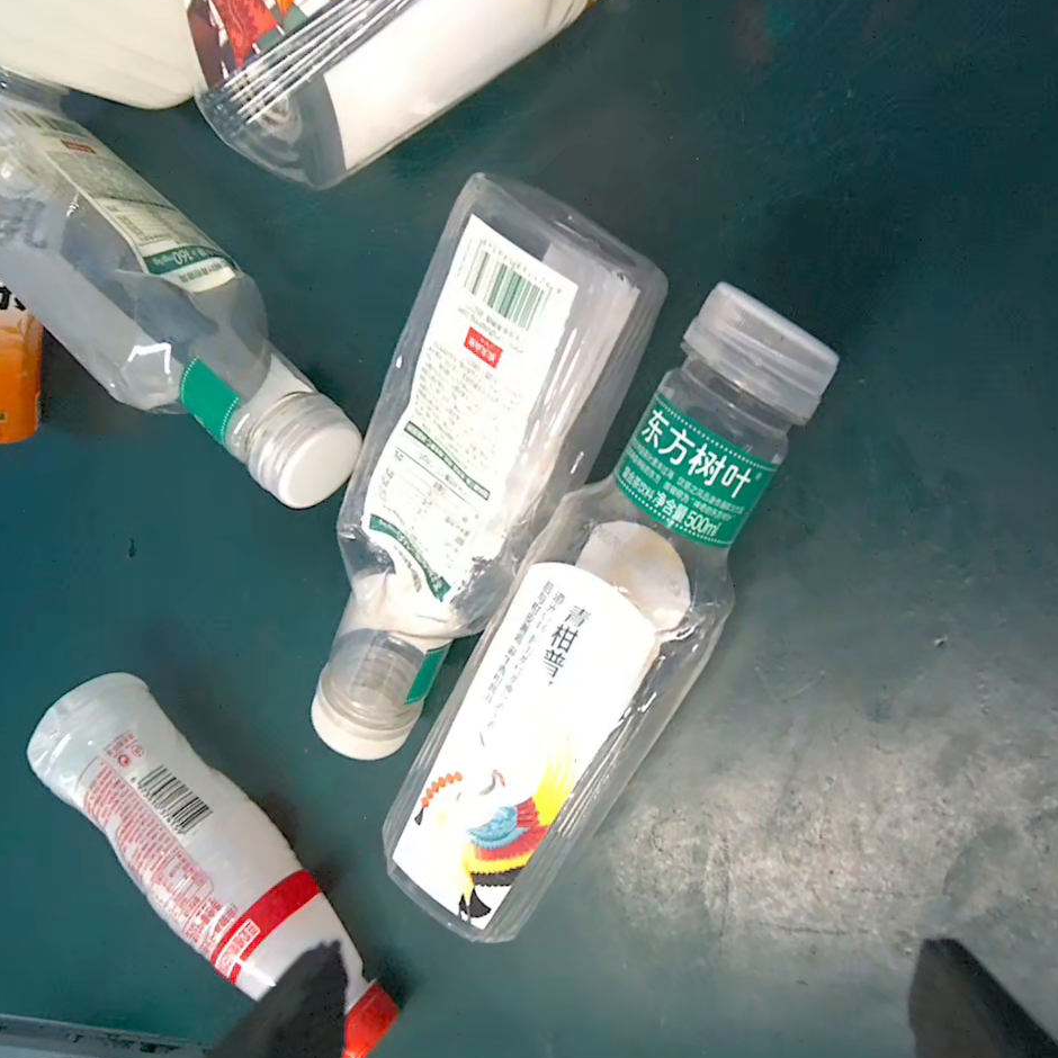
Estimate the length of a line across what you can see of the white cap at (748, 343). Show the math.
Real size ≈ 3.8 cm
Opposite edges: (700, 311), (821, 392)
Size in the image = √((821 - 700)² + (392 - 311)²) = 146 px
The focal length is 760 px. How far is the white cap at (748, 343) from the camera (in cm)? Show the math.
Distance = focal length · real size / size in the image = 760 · 3.8 / 146 = 19.8 cm
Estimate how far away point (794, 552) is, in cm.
24.1
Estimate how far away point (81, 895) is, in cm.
47.2
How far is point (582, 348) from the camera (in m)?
0.214
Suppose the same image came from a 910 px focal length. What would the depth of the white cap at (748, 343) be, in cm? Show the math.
Distance = focal length · real size / size in the image = 910 · 3.8 / 146 = 23.7 cm
